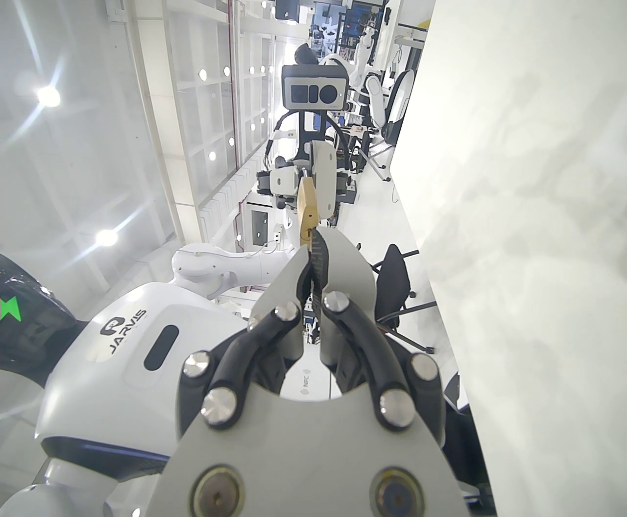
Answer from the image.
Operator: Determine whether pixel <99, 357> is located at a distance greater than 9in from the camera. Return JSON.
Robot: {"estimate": true}
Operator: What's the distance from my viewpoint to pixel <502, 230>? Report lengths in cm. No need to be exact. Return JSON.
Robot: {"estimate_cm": 29}
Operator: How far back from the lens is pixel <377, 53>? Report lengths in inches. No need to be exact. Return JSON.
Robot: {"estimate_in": 82}
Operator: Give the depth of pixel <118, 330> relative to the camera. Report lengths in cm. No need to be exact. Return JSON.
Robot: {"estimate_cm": 33}
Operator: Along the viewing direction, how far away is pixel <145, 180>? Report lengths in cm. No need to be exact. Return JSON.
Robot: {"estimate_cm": 342}
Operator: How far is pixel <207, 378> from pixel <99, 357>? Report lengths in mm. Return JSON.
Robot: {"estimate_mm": 363}
